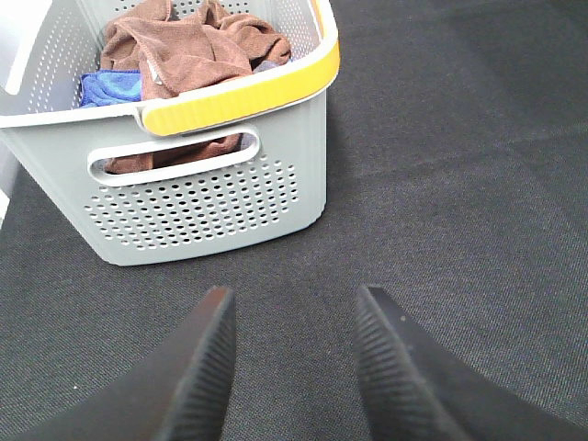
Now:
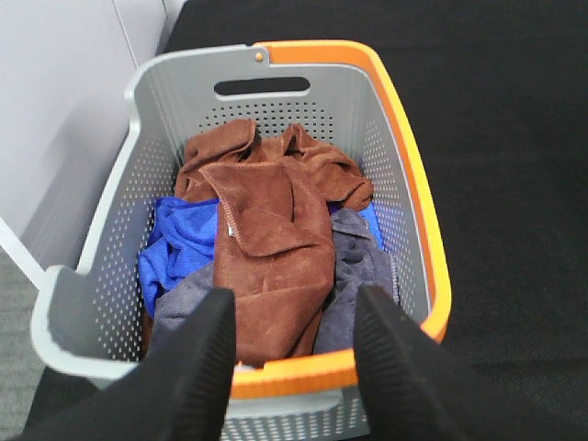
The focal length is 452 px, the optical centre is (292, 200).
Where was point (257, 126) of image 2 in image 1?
[173, 5]
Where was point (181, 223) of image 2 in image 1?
[107, 84]
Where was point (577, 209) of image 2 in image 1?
[475, 49]
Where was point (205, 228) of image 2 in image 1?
[131, 90]
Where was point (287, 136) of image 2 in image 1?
[203, 8]
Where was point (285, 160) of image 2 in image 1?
[202, 25]
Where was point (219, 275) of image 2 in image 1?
hidden
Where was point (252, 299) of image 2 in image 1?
hidden
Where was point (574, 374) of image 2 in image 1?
[477, 164]
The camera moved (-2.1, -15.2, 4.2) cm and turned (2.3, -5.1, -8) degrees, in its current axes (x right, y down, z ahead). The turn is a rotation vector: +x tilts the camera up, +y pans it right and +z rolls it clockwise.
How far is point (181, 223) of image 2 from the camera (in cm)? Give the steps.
Match in image 1: (107, 84)
Lens distortion: small
Without the rotation = (107, 84) rotated by (-2.3, 5.1, 8) degrees = (170, 85)
Disparity in y = 85 − 223 = -138 px
Pixels from centre = 85 − 200 = -115 px
Depth = (focal length × move down − pixels from centre × move ahead) ÷ disparity = (452 × (-15.2) − (-115) × 4.2) ÷ (-138) = (-6870.4 − (-483)) ÷ (-138) = -6387.4 ÷ (-138) = 46.3 cm
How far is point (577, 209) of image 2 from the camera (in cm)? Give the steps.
Match in image 1: (475, 49)
Lens distortion: small
Without the rotation = (475, 49) rotated by (-2.3, 5.1, 8) degrees = (540, 93)
Disparity in y = 93 − 209 = -116 px
Pixels from centre = 93 − 200 = -107 px
Depth = (focal length × move down − pixels from centre × move ahead) ÷ disparity = (452 × (-15.2) − (-107) × 4.2) ÷ (-116) = (-6870.4 − (-449.4)) ÷ (-116) = -6421 ÷ (-116) = 55.4 cm
